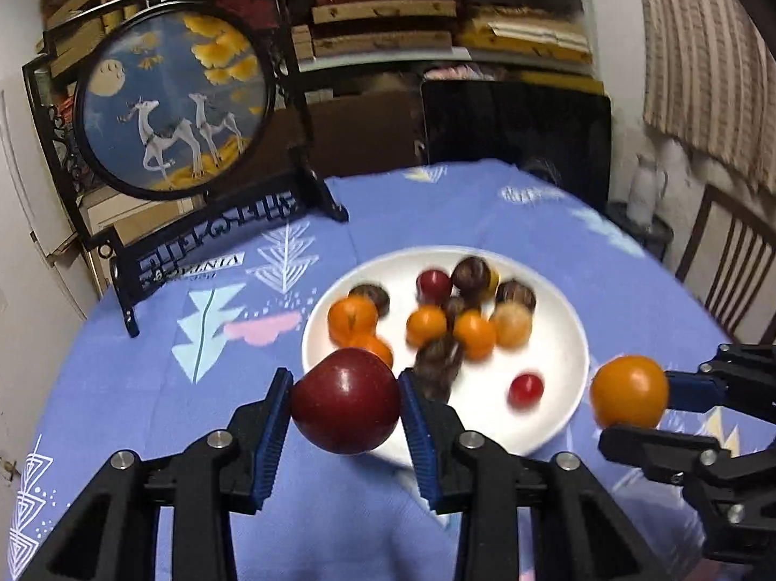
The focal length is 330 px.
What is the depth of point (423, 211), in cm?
52.3
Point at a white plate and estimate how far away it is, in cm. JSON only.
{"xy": [556, 351], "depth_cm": 25.5}
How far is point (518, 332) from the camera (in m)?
0.262
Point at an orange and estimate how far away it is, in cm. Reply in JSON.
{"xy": [472, 329], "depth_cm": 26.0}
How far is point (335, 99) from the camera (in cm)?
105.0
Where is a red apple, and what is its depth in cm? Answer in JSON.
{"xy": [347, 399], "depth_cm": 10.3}
